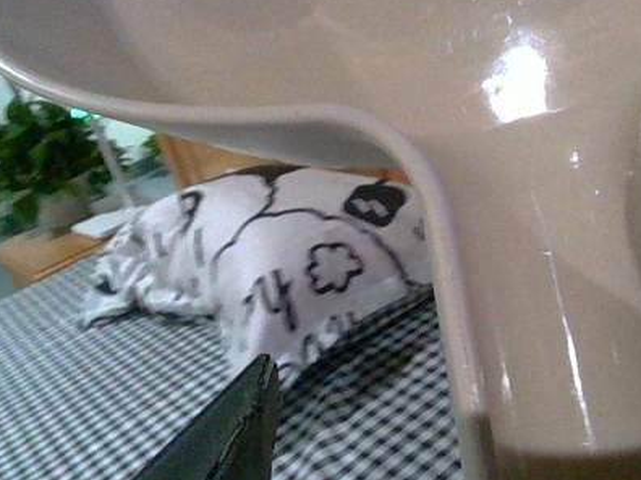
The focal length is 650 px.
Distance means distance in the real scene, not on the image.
Euclidean distance pixel x=295, y=304 to pixel x=585, y=220	56.1 cm
pixel x=405, y=338 behind pixel x=463, y=336 (depth)	68.3 cm
depth offset pixel x=295, y=304 relative to pixel x=513, y=181	54.6 cm
pixel x=360, y=28 z-depth	16.0 cm
pixel x=271, y=12 camera range	17.2 cm
pixel x=585, y=220 depth estimate	9.2 cm
